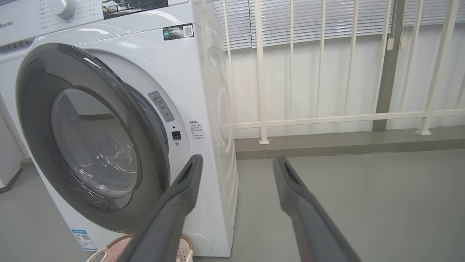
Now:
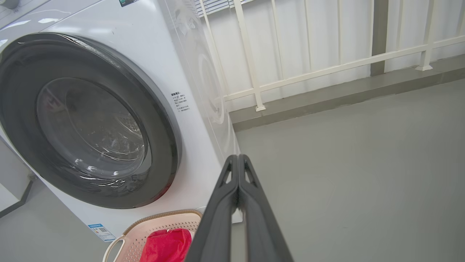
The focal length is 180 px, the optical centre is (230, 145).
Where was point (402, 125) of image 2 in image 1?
[399, 184]
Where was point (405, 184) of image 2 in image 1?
[397, 246]
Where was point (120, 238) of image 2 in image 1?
[103, 251]
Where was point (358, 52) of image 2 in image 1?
[363, 106]
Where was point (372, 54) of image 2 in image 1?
[376, 111]
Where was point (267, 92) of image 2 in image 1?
[273, 128]
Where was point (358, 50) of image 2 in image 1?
[363, 105]
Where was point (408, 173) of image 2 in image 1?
[400, 235]
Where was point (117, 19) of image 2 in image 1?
[157, 50]
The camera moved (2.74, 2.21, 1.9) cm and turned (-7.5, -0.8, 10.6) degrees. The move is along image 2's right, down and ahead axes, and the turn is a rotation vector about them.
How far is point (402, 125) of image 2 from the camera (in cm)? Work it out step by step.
Match in image 1: (399, 184)
Lens distortion: too large to triangulate
Depth ≈ 85.9 cm
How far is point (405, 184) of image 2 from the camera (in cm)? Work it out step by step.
Match in image 1: (397, 246)
Lens distortion: too large to triangulate
Depth ≈ 58.6 cm
